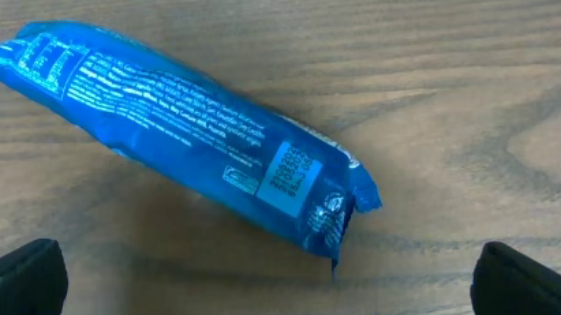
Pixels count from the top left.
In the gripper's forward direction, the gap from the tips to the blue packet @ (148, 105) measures 8.8 centimetres.
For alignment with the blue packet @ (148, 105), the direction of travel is left.
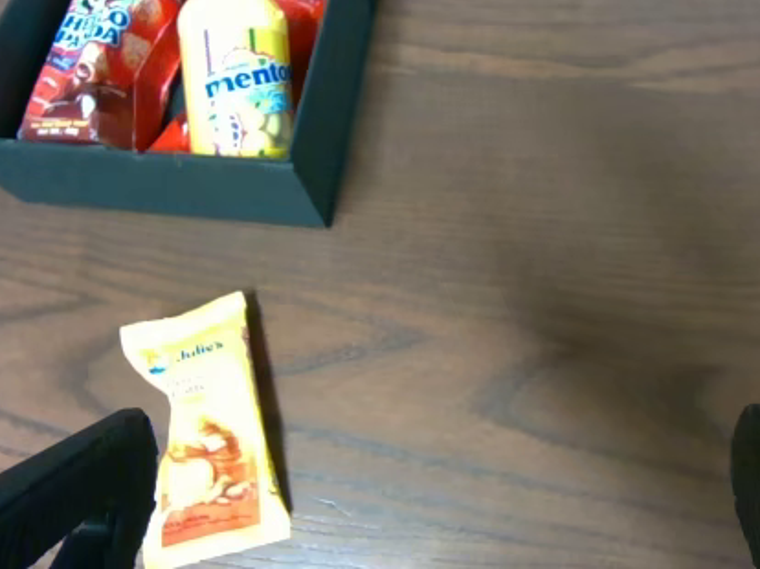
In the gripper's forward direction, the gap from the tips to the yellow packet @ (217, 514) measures 12.8 centimetres.
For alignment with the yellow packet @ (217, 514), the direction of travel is left.
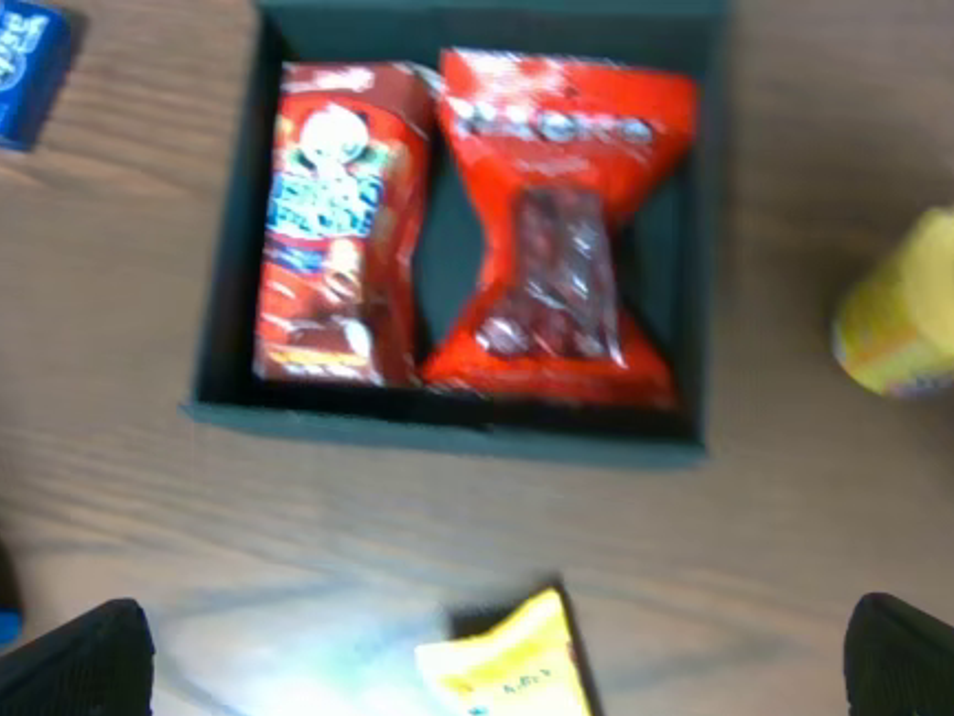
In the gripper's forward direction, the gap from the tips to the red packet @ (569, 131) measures 25.6 centimetres.
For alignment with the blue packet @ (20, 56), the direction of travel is left.
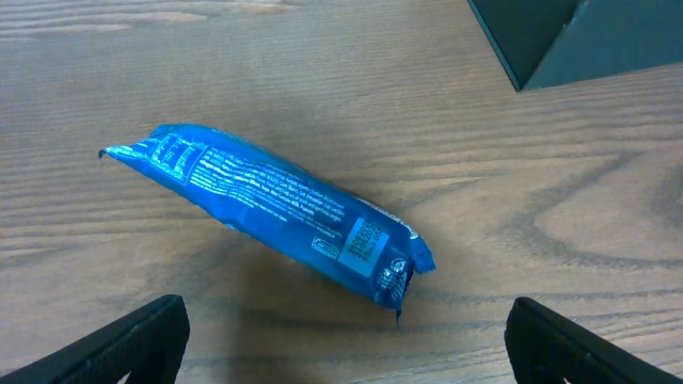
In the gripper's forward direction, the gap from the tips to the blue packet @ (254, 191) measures 8.7 centimetres.
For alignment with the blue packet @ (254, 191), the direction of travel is left.
